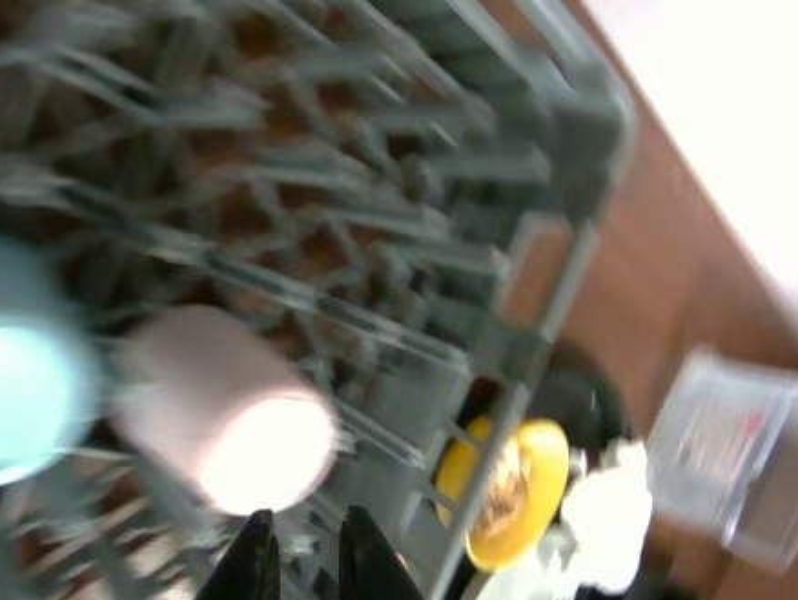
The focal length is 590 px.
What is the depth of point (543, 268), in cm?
47.7
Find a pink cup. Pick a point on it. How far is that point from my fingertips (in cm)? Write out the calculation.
Where the fingertips would meet: pixel (309, 539), depth ~ 9.5 cm
Pink cup: pixel (226, 429), depth ~ 21.4 cm
Ahead = object depth - fingertip depth = 21.4 - 9.5 = 11.9 cm
Right of the fingertips ~ -3.1 cm
Down from the fingertips ~ 0.2 cm
Total distance = sqrt(ahead**2 + right**2 + down**2) = sqrt(11.9**2 + (-3.1)**2 + 0.2**2) = 12.3 cm
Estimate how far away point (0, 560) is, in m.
0.271
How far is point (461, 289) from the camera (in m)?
0.377
